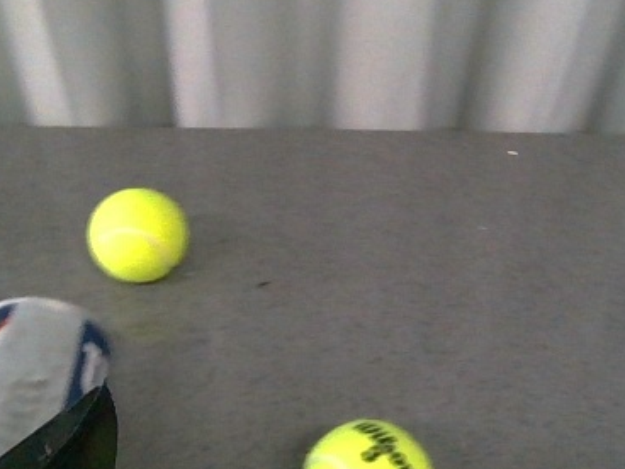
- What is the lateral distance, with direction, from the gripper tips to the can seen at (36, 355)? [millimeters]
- 164 millimeters to the left
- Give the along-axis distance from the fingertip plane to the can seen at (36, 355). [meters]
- Roughly 0.20 meters
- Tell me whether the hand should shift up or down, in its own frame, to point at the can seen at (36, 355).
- Down
